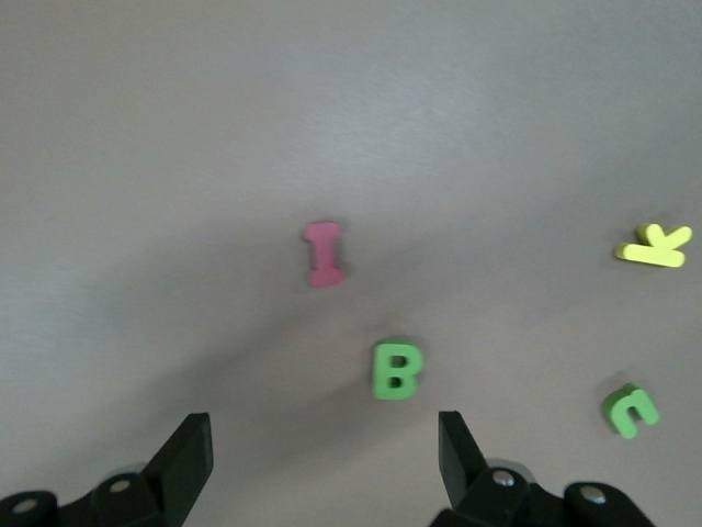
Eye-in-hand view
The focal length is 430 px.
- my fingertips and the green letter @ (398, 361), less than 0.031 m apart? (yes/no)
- no
